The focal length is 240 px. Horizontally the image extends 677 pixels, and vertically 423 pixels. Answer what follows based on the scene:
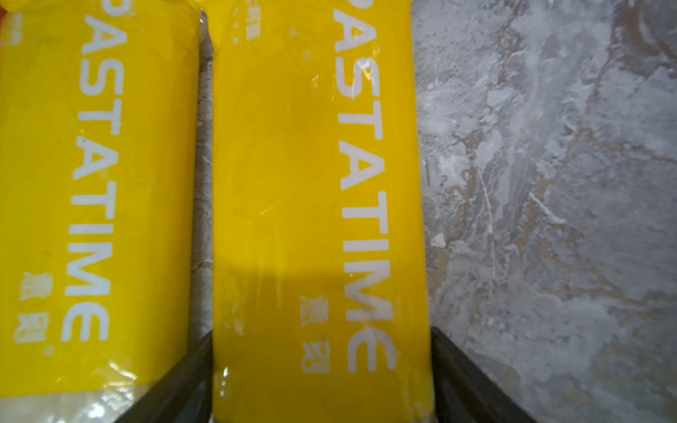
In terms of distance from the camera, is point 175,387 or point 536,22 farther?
point 536,22

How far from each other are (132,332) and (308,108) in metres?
0.097

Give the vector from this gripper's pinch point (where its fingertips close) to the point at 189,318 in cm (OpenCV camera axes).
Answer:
(-5.7, -0.5, 1.0)

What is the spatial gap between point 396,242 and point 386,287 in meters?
0.014

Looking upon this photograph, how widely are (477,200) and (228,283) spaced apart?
10.2 centimetres

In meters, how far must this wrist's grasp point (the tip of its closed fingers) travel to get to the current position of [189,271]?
0.062

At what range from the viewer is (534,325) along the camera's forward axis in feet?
0.308

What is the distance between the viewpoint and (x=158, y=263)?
0.090 metres

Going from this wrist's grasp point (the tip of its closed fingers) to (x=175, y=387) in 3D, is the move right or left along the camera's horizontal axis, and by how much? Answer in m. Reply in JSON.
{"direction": "left", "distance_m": 0.040}

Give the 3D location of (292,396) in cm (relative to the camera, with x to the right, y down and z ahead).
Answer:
(-0.9, 5.2, 7.0)

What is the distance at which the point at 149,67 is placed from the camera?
0.094 meters

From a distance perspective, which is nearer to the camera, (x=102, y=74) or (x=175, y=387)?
(x=175, y=387)

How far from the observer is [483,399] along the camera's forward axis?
6.5cm

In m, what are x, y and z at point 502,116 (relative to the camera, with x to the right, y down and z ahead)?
(0.078, -0.037, 0.102)

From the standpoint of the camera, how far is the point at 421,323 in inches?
3.05

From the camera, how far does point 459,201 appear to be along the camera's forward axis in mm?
100

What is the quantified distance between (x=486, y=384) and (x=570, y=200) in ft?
0.262

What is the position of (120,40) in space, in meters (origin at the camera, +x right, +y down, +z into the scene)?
(-0.079, -0.062, 0.092)

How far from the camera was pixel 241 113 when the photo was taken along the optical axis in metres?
0.086

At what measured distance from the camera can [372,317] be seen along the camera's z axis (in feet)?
0.242

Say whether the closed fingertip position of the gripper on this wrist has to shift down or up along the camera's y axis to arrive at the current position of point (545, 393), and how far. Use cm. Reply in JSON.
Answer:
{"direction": "down", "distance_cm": 1.7}

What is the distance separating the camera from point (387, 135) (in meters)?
0.083

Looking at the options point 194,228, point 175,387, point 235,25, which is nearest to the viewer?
point 175,387

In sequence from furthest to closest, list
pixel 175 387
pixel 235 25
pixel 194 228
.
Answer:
pixel 194 228 > pixel 235 25 > pixel 175 387

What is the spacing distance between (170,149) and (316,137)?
0.061 metres

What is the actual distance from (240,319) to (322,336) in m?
0.026
